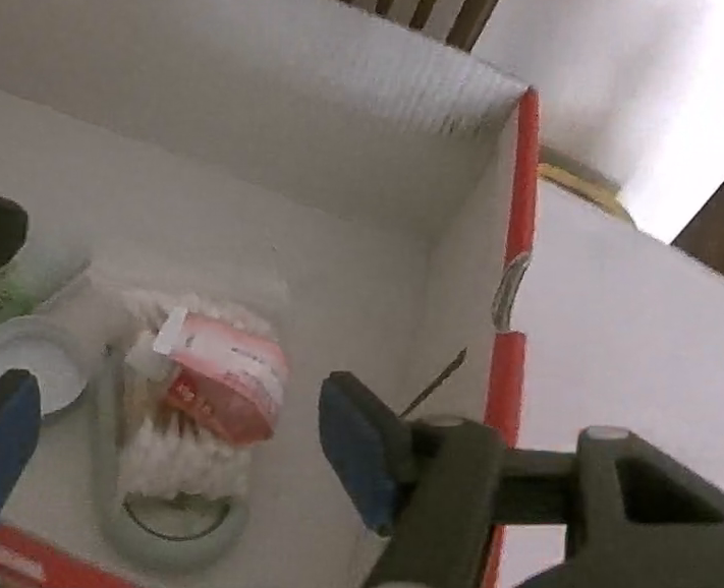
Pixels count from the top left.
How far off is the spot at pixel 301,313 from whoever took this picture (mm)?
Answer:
317 millimeters.
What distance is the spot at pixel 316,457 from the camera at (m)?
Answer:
0.284 meters or so.
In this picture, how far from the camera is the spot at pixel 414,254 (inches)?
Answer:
Around 13.9 inches.
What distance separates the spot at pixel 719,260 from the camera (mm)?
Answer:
Looks like 1783 millimeters.
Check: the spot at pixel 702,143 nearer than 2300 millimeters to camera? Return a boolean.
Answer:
true
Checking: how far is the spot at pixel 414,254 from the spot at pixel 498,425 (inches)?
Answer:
They're about 6.6 inches apart.
